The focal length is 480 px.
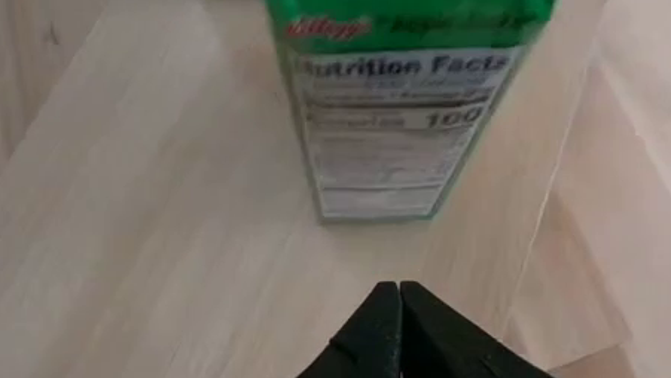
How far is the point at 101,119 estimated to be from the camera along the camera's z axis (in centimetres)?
19.7

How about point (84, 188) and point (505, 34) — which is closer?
point (505, 34)

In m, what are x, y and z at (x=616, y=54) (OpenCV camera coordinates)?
(0.141, -0.068, 0.241)

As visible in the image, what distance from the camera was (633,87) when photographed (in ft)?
0.768

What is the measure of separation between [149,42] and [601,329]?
0.742 feet

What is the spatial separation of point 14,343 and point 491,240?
0.173m

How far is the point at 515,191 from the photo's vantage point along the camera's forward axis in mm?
176

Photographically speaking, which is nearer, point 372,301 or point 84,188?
point 372,301

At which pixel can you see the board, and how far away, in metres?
[139, 218], 0.183 metres

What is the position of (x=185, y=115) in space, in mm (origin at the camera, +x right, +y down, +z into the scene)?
(-59, -29, 195)

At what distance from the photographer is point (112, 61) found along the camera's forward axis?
20.5 cm

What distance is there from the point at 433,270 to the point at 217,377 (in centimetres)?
8.3

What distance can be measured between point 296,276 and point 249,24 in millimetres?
107

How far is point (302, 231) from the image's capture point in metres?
0.177

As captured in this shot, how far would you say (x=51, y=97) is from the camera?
20.2cm

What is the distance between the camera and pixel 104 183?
0.188m

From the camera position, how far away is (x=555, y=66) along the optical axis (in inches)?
7.48

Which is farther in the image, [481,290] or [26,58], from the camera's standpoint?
[26,58]
